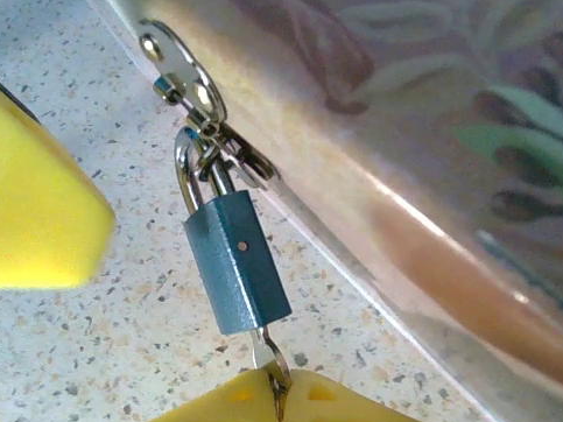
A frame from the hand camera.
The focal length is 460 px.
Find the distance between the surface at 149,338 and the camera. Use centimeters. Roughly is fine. approx. 13 cm
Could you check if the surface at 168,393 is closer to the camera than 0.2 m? yep
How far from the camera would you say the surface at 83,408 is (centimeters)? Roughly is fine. approx. 13 cm
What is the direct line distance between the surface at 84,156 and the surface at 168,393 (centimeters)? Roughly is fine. approx. 10 cm
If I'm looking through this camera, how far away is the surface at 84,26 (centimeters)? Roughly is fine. approx. 22 cm
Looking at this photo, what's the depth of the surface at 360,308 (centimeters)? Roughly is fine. approx. 12 cm
